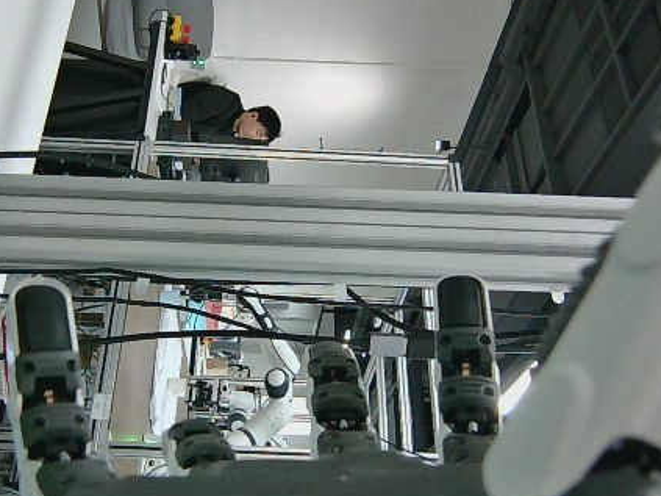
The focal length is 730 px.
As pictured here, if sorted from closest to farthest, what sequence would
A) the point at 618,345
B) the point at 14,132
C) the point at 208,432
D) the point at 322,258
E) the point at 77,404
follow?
the point at 618,345, the point at 77,404, the point at 208,432, the point at 322,258, the point at 14,132

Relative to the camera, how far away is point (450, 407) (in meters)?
0.21

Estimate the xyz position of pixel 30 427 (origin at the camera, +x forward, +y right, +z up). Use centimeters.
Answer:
(19.0, -8.1, -4.9)

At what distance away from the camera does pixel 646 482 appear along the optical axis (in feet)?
0.26

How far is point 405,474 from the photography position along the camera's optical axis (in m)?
0.11

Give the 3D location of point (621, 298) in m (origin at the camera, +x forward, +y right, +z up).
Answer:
(0.087, 0.033, -0.006)

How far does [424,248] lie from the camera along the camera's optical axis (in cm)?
47.6

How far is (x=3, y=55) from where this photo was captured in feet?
3.68

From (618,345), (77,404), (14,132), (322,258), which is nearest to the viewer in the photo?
(618,345)

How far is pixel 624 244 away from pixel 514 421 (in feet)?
0.08

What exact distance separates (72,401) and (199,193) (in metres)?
0.28

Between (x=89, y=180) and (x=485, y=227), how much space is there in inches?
10.30

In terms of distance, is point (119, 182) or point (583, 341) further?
point (119, 182)

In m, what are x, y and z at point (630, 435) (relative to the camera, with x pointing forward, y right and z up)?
(0.082, 0.033, -0.021)

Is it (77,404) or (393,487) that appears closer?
(393,487)

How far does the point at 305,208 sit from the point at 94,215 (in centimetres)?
13.7

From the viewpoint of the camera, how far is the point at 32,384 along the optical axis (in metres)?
0.21

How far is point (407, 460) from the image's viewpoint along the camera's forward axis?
0.373 feet

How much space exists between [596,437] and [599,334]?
0.039 ft

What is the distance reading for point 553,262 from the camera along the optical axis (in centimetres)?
48.0

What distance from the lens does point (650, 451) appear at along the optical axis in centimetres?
8.1

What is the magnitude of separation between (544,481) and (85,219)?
1.356 ft

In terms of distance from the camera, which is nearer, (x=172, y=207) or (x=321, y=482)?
(x=321, y=482)
